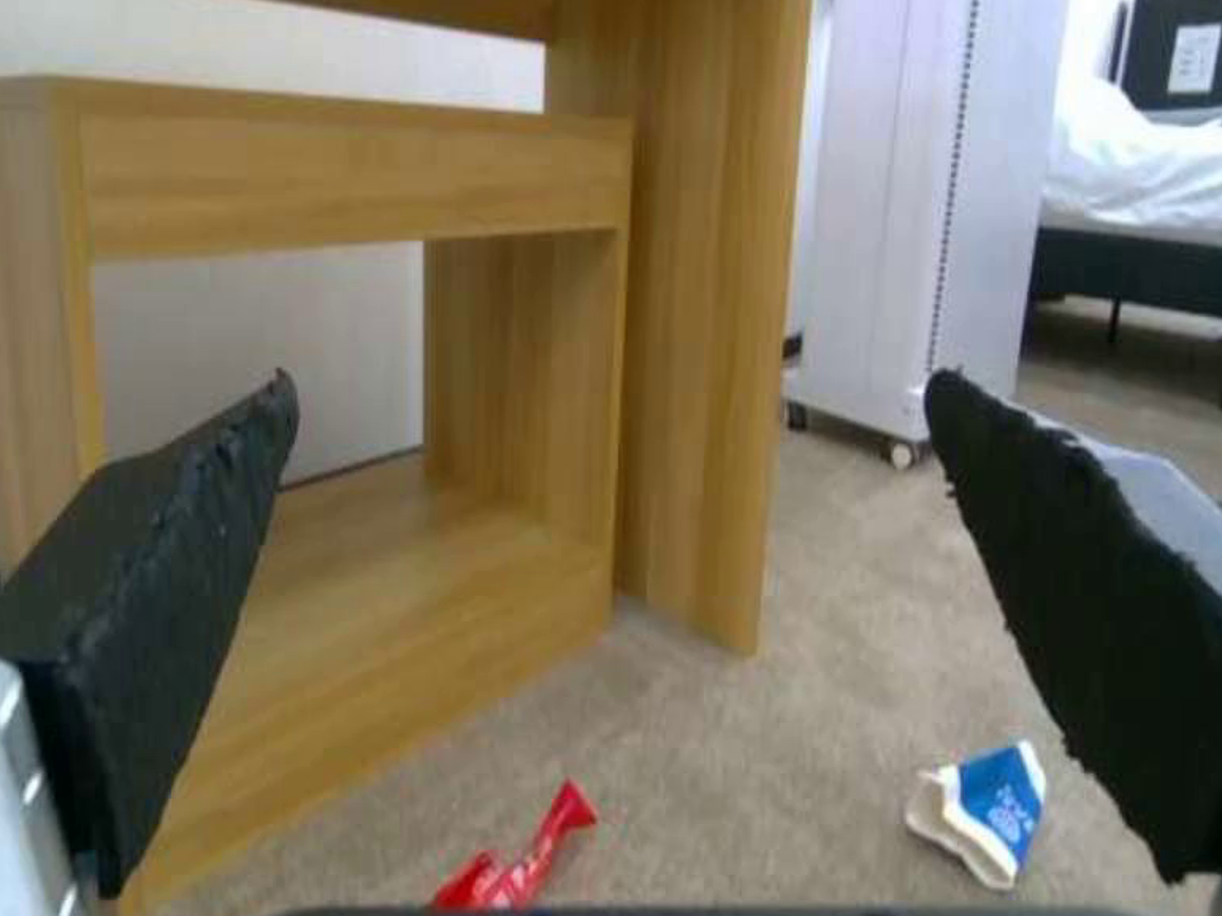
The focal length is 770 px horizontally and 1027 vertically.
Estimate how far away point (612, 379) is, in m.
0.908
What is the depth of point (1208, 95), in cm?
415.3
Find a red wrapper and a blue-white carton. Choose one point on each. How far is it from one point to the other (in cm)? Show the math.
Red wrapper: pixel (519, 874), depth ≈ 61.0 cm
Blue-white carton: pixel (980, 809), depth ≈ 69.3 cm
Difference across the image ≈ 41.5 cm
Depth difference = 69.3 - 61.0 = 8.3 cm
Straight-line distance = √(difference across the image² + depth difference²) = √(41.5² + 8.3²) = 42.3 cm
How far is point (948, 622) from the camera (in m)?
1.034
